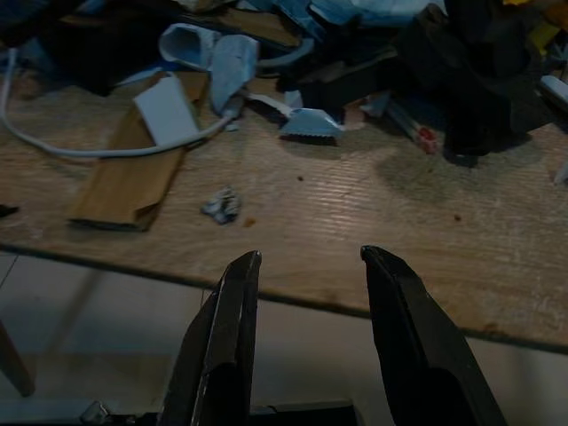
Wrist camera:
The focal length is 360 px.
**How far off is pixel (127, 272) from whoever took this picture, in millimetres? A rough figure will do. Tell me briefly.**
The camera is 164 mm from pixel (127, 272).

**Estimate the distance from the camera to pixel (138, 360). [millimetres] A rough figure will do. Tell me briefly.**
Somewhere near 862 mm.

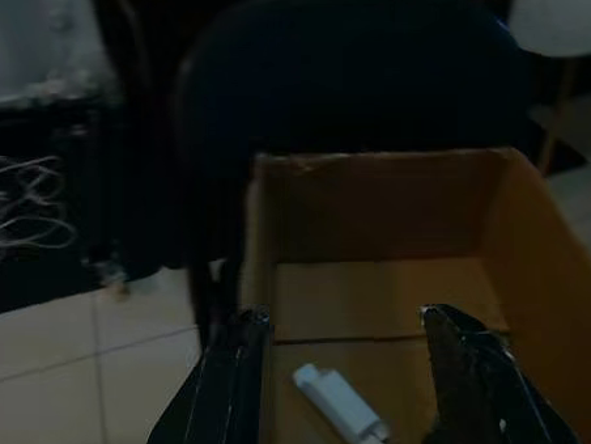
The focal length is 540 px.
**How far off is pixel (476, 295) from whoever took this picture, in millimetres? A rough figure will do. Tell me briefly.**
The camera is 660 mm from pixel (476, 295).

**Estimate the distance from the camera to pixel (242, 407). [millimetres] A rough figure will do. Tell me briefly.**
Somewhere near 79 mm.

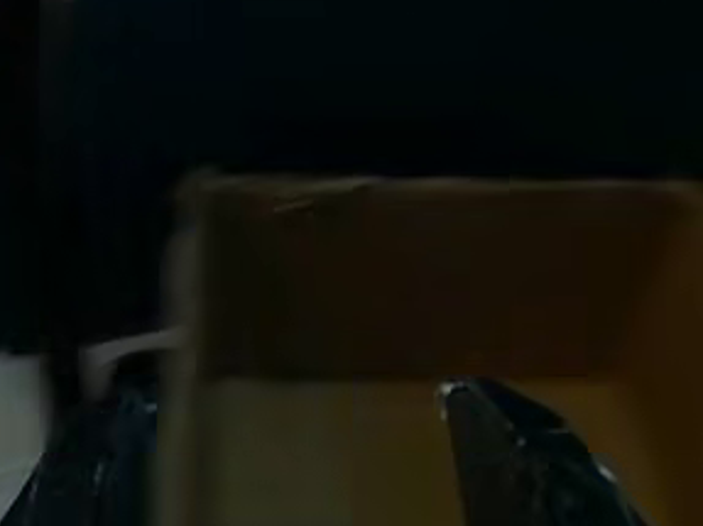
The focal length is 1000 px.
**How far off is pixel (55, 390) from whoever took this picture, in millimetres? A rough figure will do. Tell me briefly.**
The camera is 645 mm from pixel (55, 390).

**Estimate the distance from the camera to pixel (91, 248). [millimetres] A rough figure will do. Tell me briefly.**
Somewhere near 585 mm.

